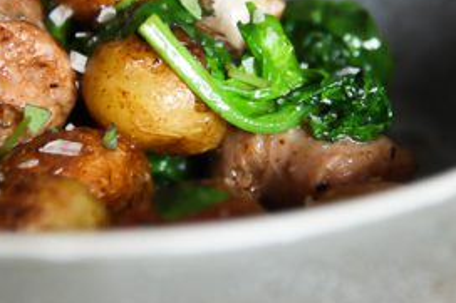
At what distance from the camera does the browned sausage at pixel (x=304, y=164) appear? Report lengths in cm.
46.7 cm.
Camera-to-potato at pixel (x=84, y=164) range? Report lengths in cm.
43.7 cm.
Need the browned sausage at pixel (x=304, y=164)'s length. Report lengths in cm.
4.7 cm.
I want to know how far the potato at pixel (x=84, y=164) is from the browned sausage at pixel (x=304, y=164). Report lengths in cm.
5.5 cm.
